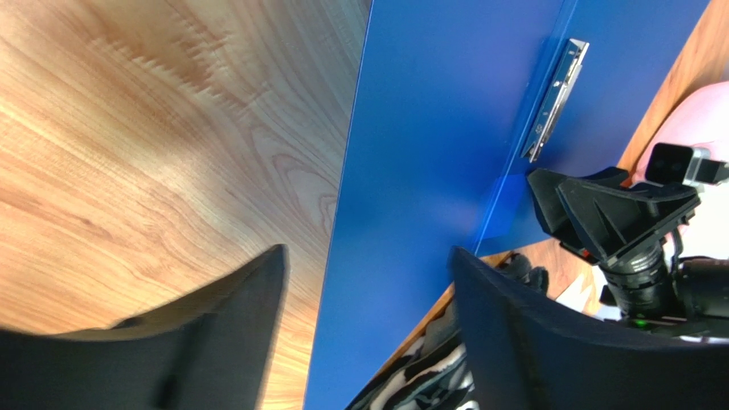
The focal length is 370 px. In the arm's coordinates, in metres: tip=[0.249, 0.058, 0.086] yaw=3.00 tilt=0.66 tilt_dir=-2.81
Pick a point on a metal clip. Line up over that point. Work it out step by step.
Metal clip: at (576, 49)
Spot straight below the gripper: (287, 175)
Gap right in the picture ≈ 0.244 m
Gap up in the picture ≈ 0.044 m
Picture right, in the arm's axes = (cos(yaw), sin(yaw)) = (cos(3.00), sin(3.00)) = (-0.990, 0.141)
Picture up, in the arm's axes = (-sin(yaw), cos(yaw)) = (-0.141, -0.990)
Move = gap right × picture right + gap up × picture up = 0.244 × (-0.990, 0.141) + 0.044 × (-0.141, -0.990) = (-0.248, -0.009) m
Goal = tip + move = (0.249, 0.058) + (-0.248, -0.009) = (0.001, 0.049) m
Distance to move = √((-0.248)² + (-0.009)²) = 0.248 m
Lined up before moving (within 0.02 m)? 0.248 ≥ 0.02, so no
